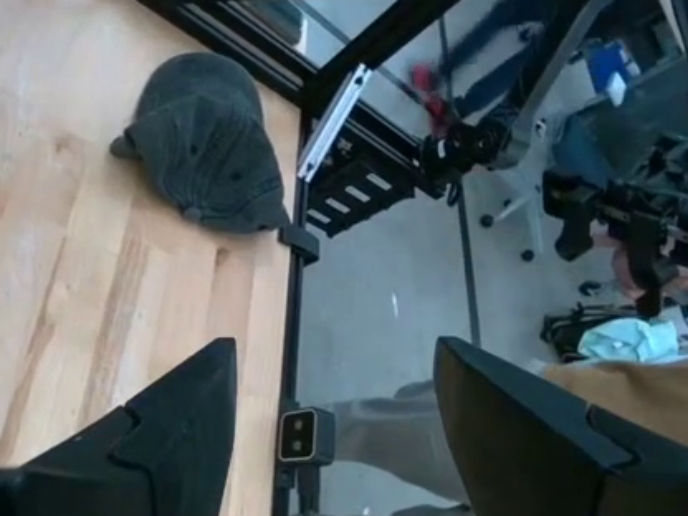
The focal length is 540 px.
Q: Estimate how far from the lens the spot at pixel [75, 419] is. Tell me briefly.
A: 372 millimetres.
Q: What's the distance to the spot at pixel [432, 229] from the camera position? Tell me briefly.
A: 2688 millimetres.
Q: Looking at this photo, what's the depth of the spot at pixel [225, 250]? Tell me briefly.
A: Somewhere near 536 millimetres.
